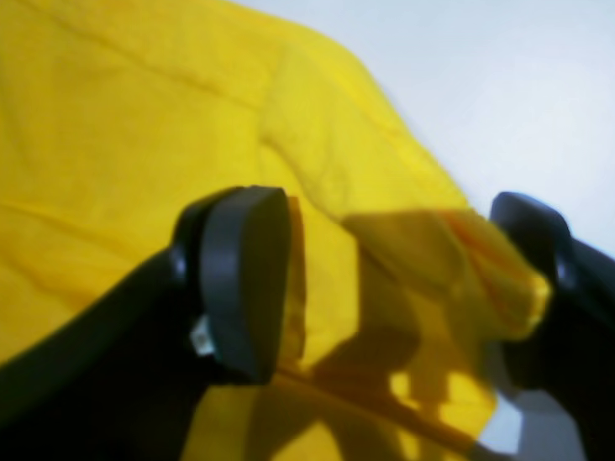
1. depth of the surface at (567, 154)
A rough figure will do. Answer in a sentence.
Measured from the camera, the surface at (567, 154) is 10 centimeters away.
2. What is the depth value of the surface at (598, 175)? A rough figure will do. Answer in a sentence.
From the lens, the surface at (598, 175) is about 10 centimeters away.
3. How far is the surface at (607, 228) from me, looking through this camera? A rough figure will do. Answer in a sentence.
The range from the camera to the surface at (607, 228) is 10 centimeters.
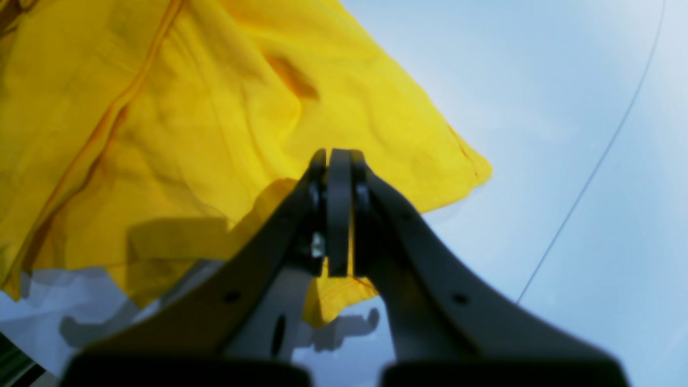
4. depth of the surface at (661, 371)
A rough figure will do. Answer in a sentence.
Measured from the camera, the surface at (661, 371) is 23 centimeters away.
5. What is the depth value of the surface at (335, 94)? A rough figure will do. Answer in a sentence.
From the lens, the surface at (335, 94) is about 19 centimeters away.
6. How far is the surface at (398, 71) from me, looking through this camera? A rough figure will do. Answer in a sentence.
The range from the camera to the surface at (398, 71) is 20 centimeters.
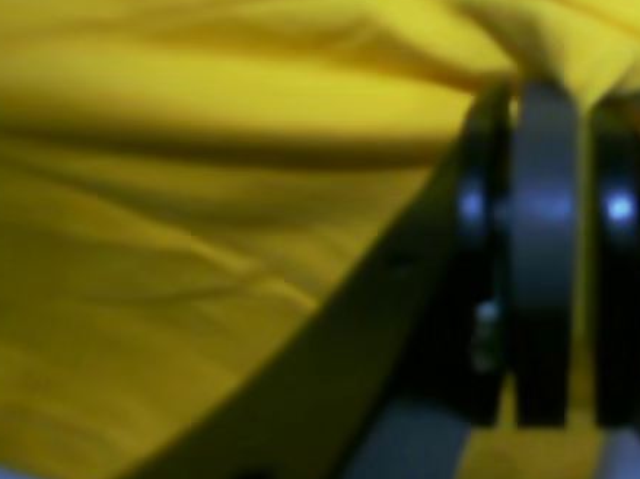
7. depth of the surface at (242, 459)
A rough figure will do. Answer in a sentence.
Measured from the camera, the surface at (242, 459) is 6 centimeters away.
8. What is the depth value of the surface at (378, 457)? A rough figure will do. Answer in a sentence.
From the lens, the surface at (378, 457) is about 7 centimeters away.
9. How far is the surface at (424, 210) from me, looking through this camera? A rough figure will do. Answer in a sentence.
The range from the camera to the surface at (424, 210) is 9 centimeters.
